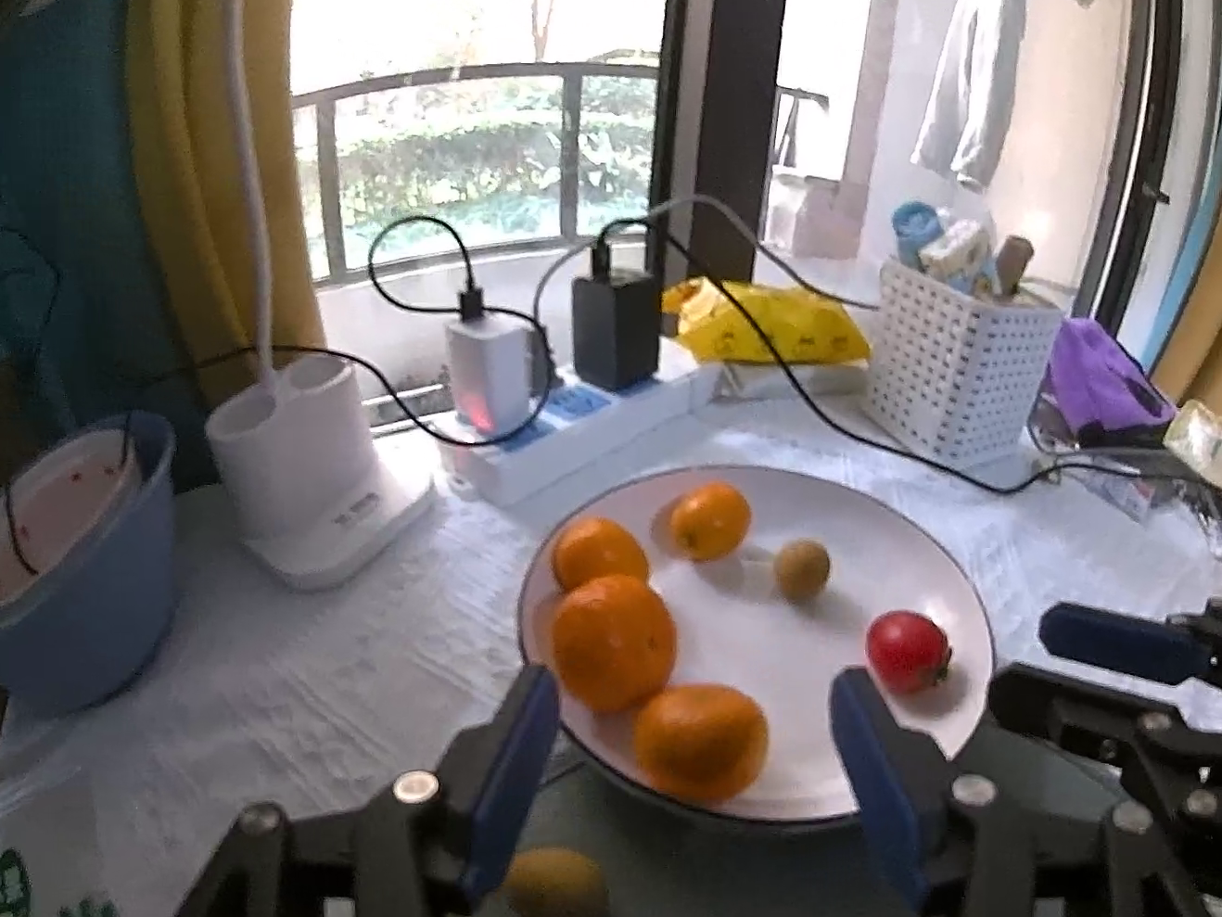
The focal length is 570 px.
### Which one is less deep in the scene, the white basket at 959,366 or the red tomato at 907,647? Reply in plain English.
Weighing the white basket at 959,366 against the red tomato at 907,647 for camera distance, the nearer is the red tomato.

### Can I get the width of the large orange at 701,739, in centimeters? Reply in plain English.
In reality, the large orange at 701,739 is 3.8 cm wide.

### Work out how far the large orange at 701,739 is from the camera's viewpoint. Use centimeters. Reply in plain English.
The estimated depth of the large orange at 701,739 from the camera is 14.7 cm.

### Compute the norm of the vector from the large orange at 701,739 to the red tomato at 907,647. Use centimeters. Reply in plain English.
The direct distance between the large orange at 701,739 and the red tomato at 907,647 works out to 8.7 cm.

